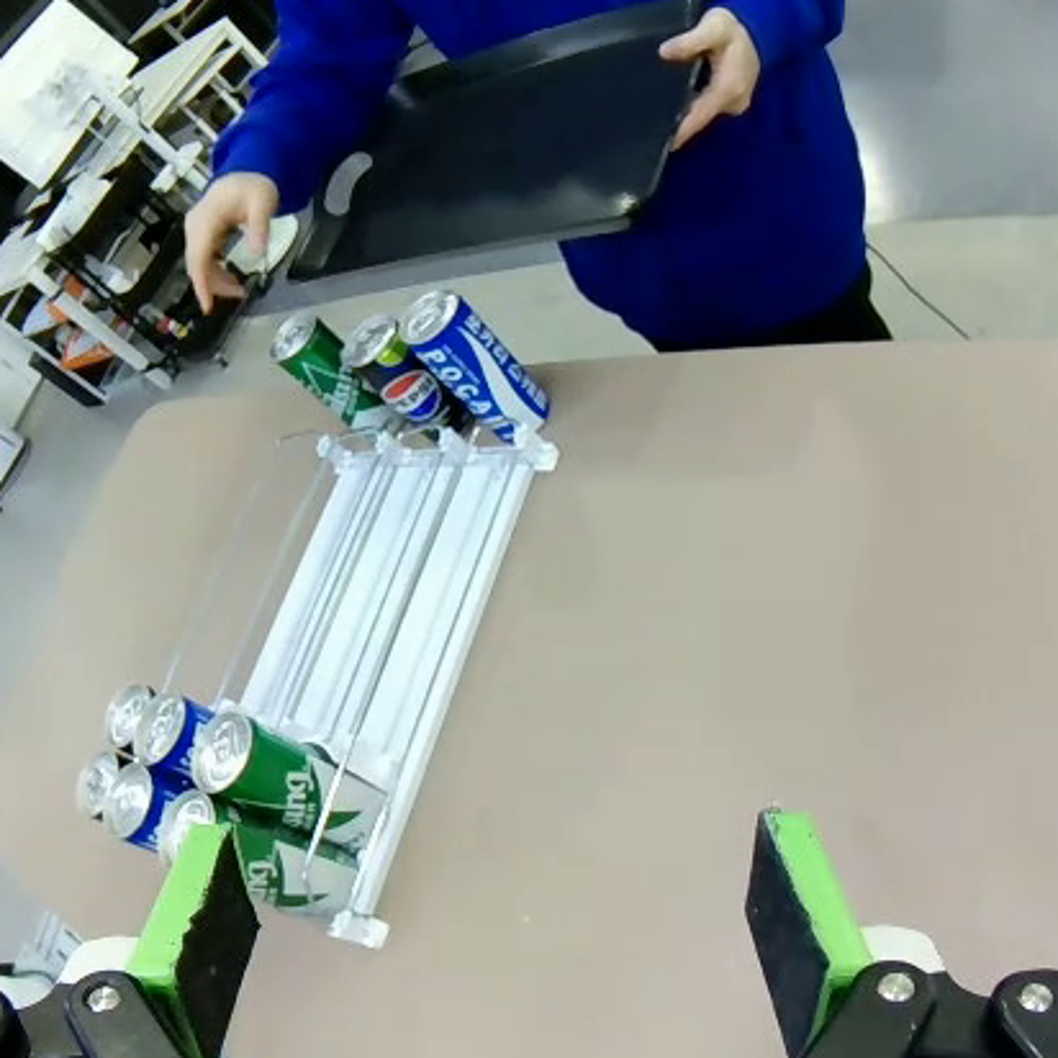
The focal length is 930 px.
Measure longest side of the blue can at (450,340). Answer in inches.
approx. 5.1 inches
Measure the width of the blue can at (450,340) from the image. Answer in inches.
approx. 2.0 inches
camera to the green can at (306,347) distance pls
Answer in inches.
approx. 29.2 inches
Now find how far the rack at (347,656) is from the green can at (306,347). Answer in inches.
approx. 10.0 inches
